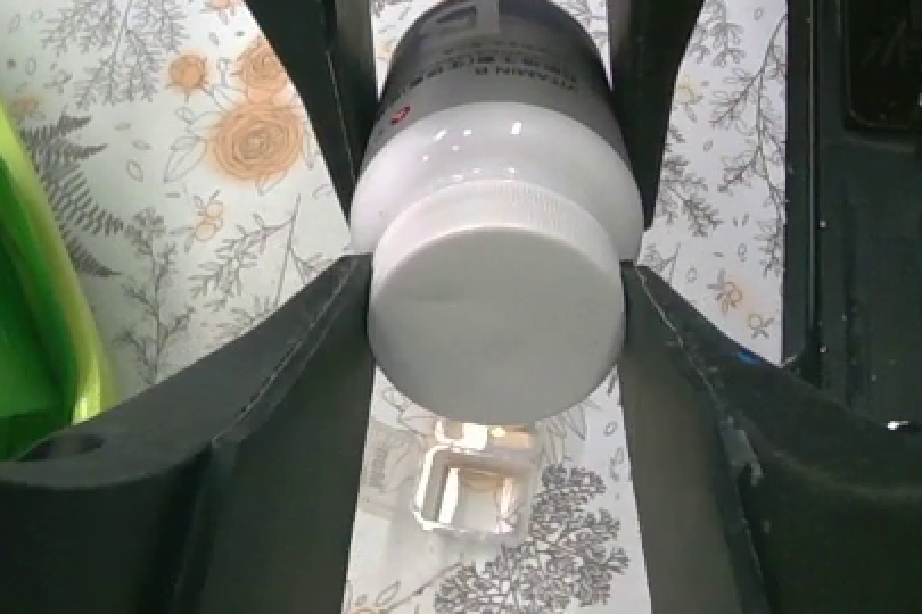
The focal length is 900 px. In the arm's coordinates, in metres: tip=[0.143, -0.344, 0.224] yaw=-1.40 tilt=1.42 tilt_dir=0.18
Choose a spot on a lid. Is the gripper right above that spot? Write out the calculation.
Lid: pixel (495, 319)
Going straight down, the gripper lands at: (497, 282)
Offset right in the image ≈ 0.001 m
Offset up in the image ≈ -0.012 m
Image right, in the arm's axes = (cos(yaw), sin(yaw)) = (cos(-1.40), sin(-1.40)) = (0.170, -0.985)
Image up, in the arm's axes = (-sin(yaw), cos(yaw)) = (0.985, 0.170)
Move = offset right · image right + offset up · image up = 0.001 · (0.170, -0.985) + (-0.012) · (0.985, 0.170) = (-0.012, -0.003) m
Goal = tip + move = (0.143, -0.344) + (-0.012, -0.003) = (0.131, -0.347) m
Distance to move = √((-0.012)² + (-0.003)²) = 0.012 m
Lined up (within 0.02 m)? 0.012 < 0.02, so yes
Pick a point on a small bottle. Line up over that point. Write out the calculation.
Small bottle: pixel (495, 205)
Going straight down, the gripper lands at: (497, 282)
Offset right in the image ≈ 0.002 m
Offset up in the image ≈ 0.000 m
Image right, in the arm's axes = (cos(yaw), sin(yaw)) = (cos(-1.40), sin(-1.40)) = (0.170, -0.985)
Image up, in the arm's axes = (-sin(yaw), cos(yaw)) = (0.985, 0.170)
Move = offset right · image right + offset up · image up = 0.002 · (0.170, -0.985) + 0.000 · (0.985, 0.170) = (0.000, -0.002) m
Goal = tip + move = (0.143, -0.344) + (0.000, -0.002) = (0.143, -0.346) m
Distance to move = √(0.000² + (-0.002)²) = 0.002 m
Lined up already (within 0.02 m)? 0.002 < 0.02, so yes
